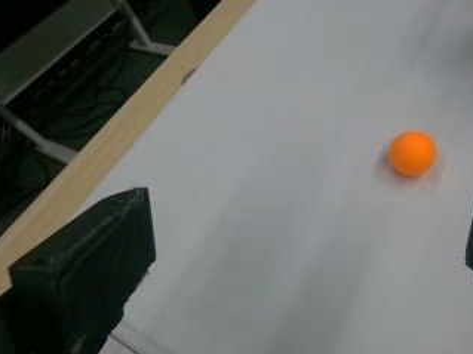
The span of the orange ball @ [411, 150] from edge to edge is 3.8 centimeters.
